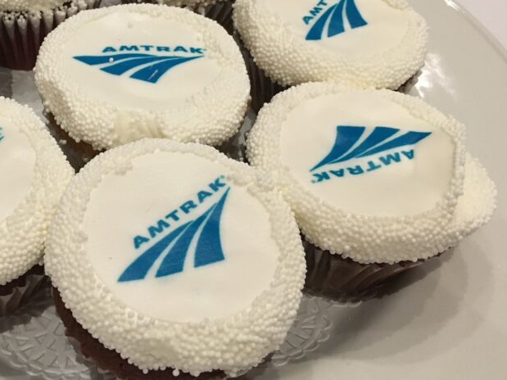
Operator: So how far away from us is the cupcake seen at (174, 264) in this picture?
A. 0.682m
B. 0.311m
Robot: B.
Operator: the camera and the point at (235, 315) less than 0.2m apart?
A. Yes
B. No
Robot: B.
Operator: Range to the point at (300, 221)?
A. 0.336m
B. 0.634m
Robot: A.
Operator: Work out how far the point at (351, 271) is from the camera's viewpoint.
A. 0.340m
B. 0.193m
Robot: A.
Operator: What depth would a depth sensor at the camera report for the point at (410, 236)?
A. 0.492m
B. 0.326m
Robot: B.
